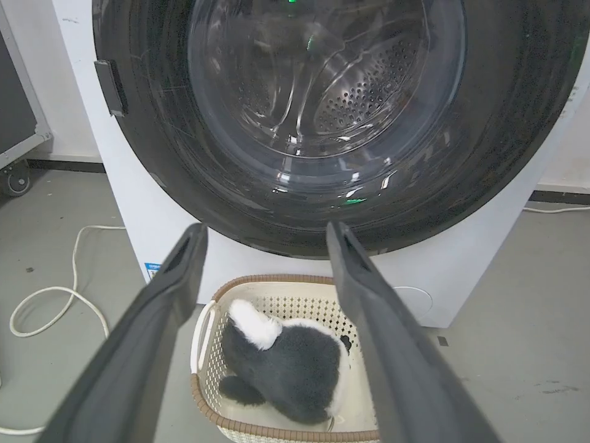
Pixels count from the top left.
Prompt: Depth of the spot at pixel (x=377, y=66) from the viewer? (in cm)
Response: It's about 35.9 cm away.

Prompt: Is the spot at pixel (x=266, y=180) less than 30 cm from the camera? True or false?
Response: False.

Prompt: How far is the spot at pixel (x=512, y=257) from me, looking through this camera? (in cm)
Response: Roughly 82.3 cm.

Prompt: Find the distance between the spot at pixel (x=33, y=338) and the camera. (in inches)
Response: Roughly 22.3 in.

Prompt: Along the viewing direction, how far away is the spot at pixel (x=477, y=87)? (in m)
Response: The depth is 0.315 m.

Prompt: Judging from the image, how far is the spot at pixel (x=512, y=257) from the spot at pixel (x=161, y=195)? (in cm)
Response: Somewhere around 87.7 cm.

